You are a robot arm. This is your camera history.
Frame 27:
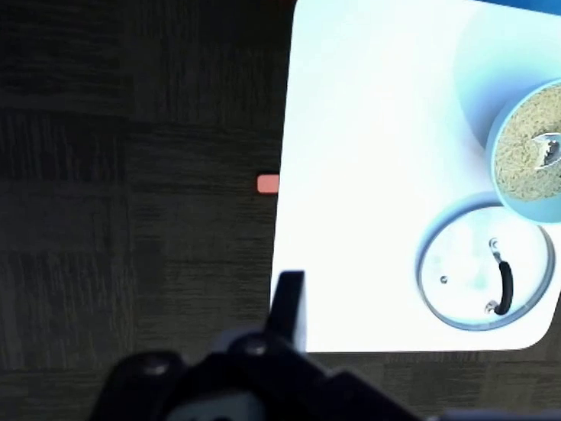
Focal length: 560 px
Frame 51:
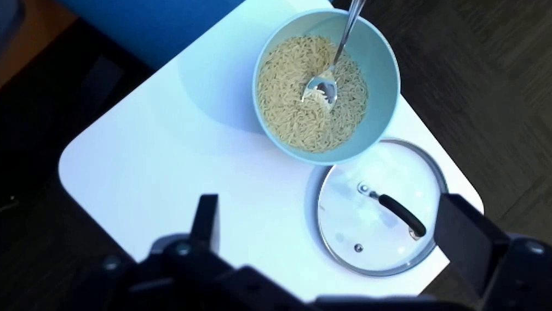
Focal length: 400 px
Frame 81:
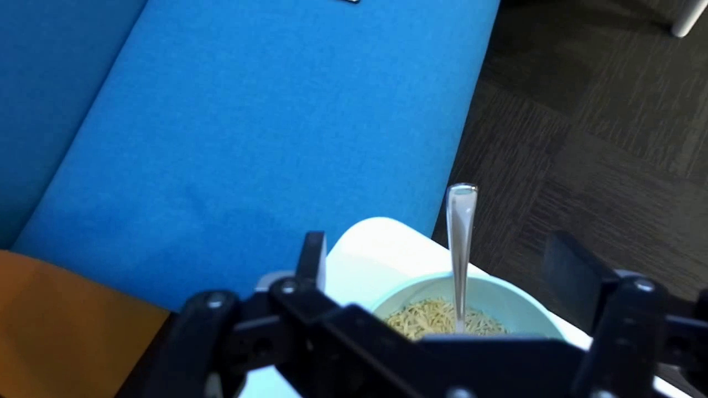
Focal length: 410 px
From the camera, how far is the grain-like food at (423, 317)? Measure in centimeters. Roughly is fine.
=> about 28cm
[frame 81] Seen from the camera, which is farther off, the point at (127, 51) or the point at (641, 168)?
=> the point at (641, 168)
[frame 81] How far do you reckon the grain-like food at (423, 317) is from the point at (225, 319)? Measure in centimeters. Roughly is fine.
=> about 20cm
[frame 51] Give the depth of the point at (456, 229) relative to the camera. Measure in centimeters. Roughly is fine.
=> about 15cm
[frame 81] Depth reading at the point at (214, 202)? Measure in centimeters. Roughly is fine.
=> about 51cm
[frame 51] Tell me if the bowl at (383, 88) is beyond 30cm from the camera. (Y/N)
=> Y
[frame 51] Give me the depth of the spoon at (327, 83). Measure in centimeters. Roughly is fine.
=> about 44cm
